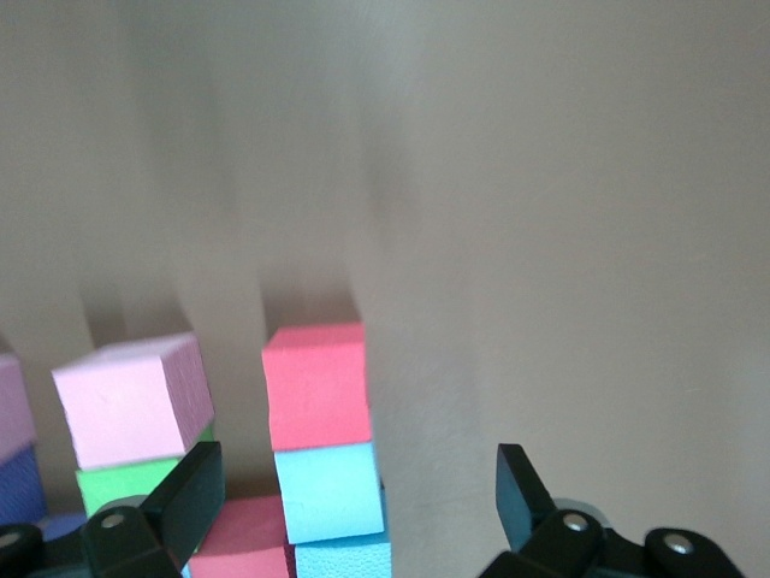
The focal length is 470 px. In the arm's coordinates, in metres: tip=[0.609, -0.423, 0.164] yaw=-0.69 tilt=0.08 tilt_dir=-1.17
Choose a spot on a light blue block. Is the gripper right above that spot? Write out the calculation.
Light blue block: pixel (330, 484)
Where the gripper would land: (358, 380)
Offset right in the picture ≈ -0.019 m
Offset up in the picture ≈ -0.062 m
Picture right, in the arm's axes = (cos(yaw), sin(yaw)) = (cos(-0.69), sin(-0.69)) = (0.771, -0.637)
Picture up, in the arm's axes = (-sin(yaw), cos(yaw)) = (0.637, 0.771)
Move = offset right * picture right + offset up * picture up = -0.019 * (0.771, -0.637) + (-0.062) * (0.637, 0.771) = (-0.054, -0.036) m
Goal = tip + move = (0.609, -0.423) + (-0.054, -0.036) = (0.555, -0.459) m
Length of the move = sqrt((-0.054)^2 + (-0.036)^2) = 0.065 m
Lined up (within 0.02 m)? 0.065 >= 0.02, so no
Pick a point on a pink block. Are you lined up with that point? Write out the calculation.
Pink block: pixel (135, 397)
Where the gripper would land: (358, 380)
Offset right in the picture ≈ -0.130 m
Offset up in the picture ≈ -0.009 m
Picture right, in the arm's axes = (cos(yaw), sin(yaw)) = (cos(-0.69), sin(-0.69)) = (0.771, -0.637)
Picture up, in the arm's axes = (-sin(yaw), cos(yaw)) = (0.637, 0.771)
Move = offset right * picture right + offset up * picture up = -0.130 * (0.771, -0.637) + (-0.009) * (0.637, 0.771) = (-0.106, 0.076) m
Goal = tip + move = (0.609, -0.423) + (-0.106, 0.076) = (0.503, -0.347) m
Length of the move = sqrt((-0.106)^2 + 0.076^2) = 0.130 m
Lined up (within 0.02 m)? 0.130 >= 0.02, so no
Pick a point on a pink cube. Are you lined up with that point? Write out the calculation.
Pink cube: pixel (17, 426)
Where the gripper would land: (358, 380)
Offset right in the picture ≈ -0.231 m
Offset up in the picture ≈ -0.042 m
Picture right, in the arm's axes = (cos(yaw), sin(yaw)) = (cos(-0.69), sin(-0.69)) = (0.771, -0.637)
Picture up, in the arm's axes = (-sin(yaw), cos(yaw)) = (0.637, 0.771)
Move = offset right * picture right + offset up * picture up = -0.231 * (0.771, -0.637) + (-0.042) * (0.637, 0.771) = (-0.205, 0.115) m
Goal = tip + move = (0.609, -0.423) + (-0.205, 0.115) = (0.404, -0.308) m
Length of the move = sqrt((-0.205)^2 + 0.115^2) = 0.235 m
Lined up (within 0.02 m)? 0.235 >= 0.02, so no
